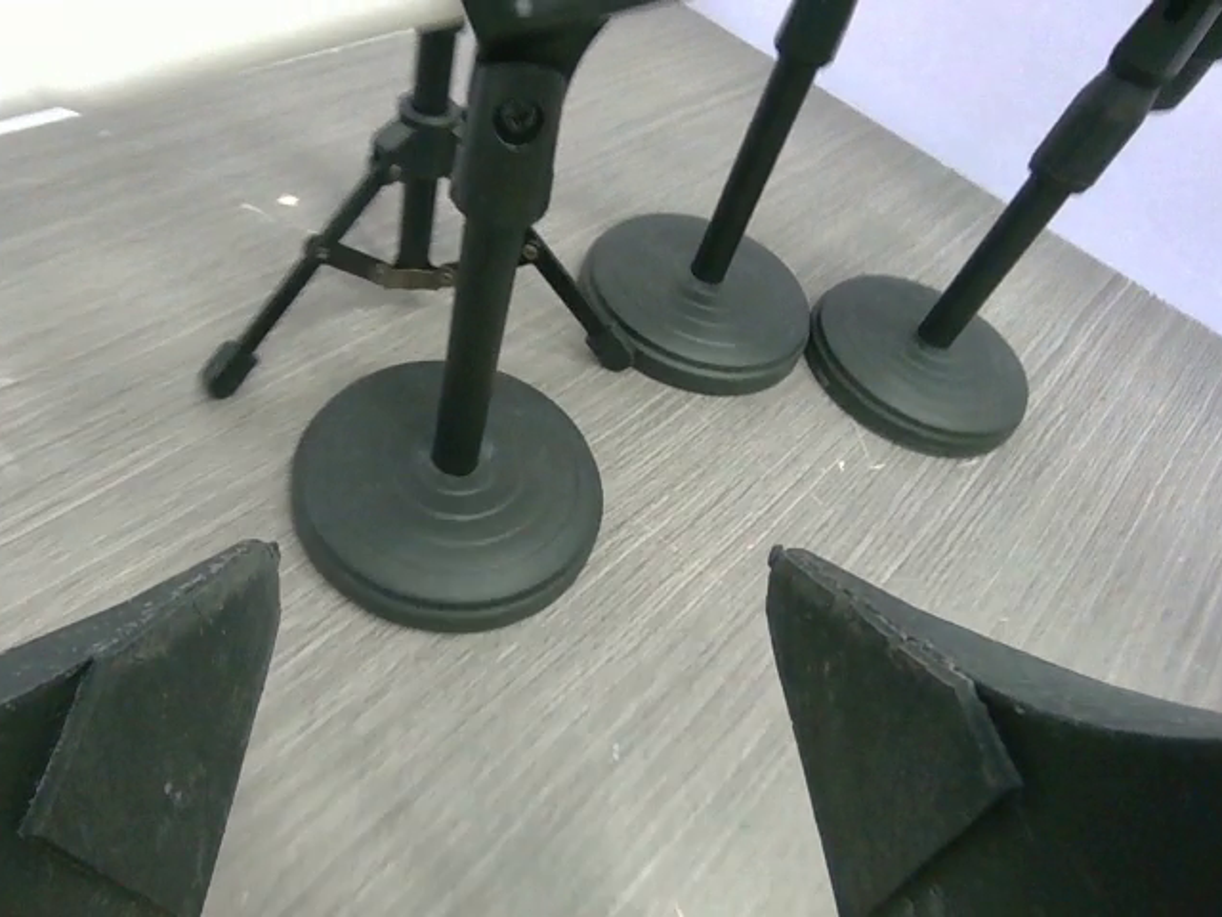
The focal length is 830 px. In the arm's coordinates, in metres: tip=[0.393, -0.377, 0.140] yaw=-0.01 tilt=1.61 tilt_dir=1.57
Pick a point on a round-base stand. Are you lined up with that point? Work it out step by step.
Round-base stand: at (455, 553)
Going straight down, the gripper lands at: (453, 805)
Gap right in the picture: about -0.007 m
Gap up in the picture: about 0.073 m
Picture right, in the arm's axes = (cos(yaw), sin(yaw)) = (cos(-0.01), sin(-0.01)) = (1.000, -0.010)
Picture up, in the arm's axes = (-sin(yaw), cos(yaw)) = (0.010, 1.000)
Move = gap right * picture right + gap up * picture up = -0.007 * (1.000, -0.010) + 0.073 * (0.010, 1.000) = (-0.006, 0.073) m
New position = tip + move = (0.393, -0.377) + (-0.006, 0.073) = (0.387, -0.304) m
Length of the move = sqrt((-0.006)^2 + 0.073^2) = 0.073 m
Lined up (within 0.02 m)? 0.073 >= 0.02, so no
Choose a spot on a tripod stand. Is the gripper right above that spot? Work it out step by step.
Tripod stand: at (415, 142)
Going straight down, the gripper lands at: (453, 805)
Gap right in the picture: about -0.037 m
Gap up in the picture: about 0.192 m
Picture right, in the arm's axes = (cos(yaw), sin(yaw)) = (cos(-0.01), sin(-0.01)) = (1.000, -0.010)
Picture up, in the arm's axes = (-sin(yaw), cos(yaw)) = (0.010, 1.000)
Move = gap right * picture right + gap up * picture up = -0.037 * (1.000, -0.010) + 0.192 * (0.010, 1.000) = (-0.035, 0.192) m
New position = tip + move = (0.393, -0.377) + (-0.035, 0.192) = (0.358, -0.185) m
Length of the move = sqrt((-0.035)^2 + 0.192^2) = 0.195 m
Lined up (within 0.02 m)? 0.195 >= 0.02, so no
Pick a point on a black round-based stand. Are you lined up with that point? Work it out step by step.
Black round-based stand: at (713, 333)
Going straight down, the gripper lands at: (453, 805)
Gap right in the picture: about 0.097 m
Gap up in the picture: about 0.199 m
Picture right, in the arm's axes = (cos(yaw), sin(yaw)) = (cos(-0.01), sin(-0.01)) = (1.000, -0.010)
Picture up, in the arm's axes = (-sin(yaw), cos(yaw)) = (0.010, 1.000)
Move = gap right * picture right + gap up * picture up = 0.097 * (1.000, -0.010) + 0.199 * (0.010, 1.000) = (0.099, 0.198) m
New position = tip + move = (0.393, -0.377) + (0.099, 0.198) = (0.492, -0.179) m
Length of the move = sqrt(0.099^2 + 0.198^2) = 0.221 m
Lined up (within 0.02 m)? 0.221 >= 0.02, so no
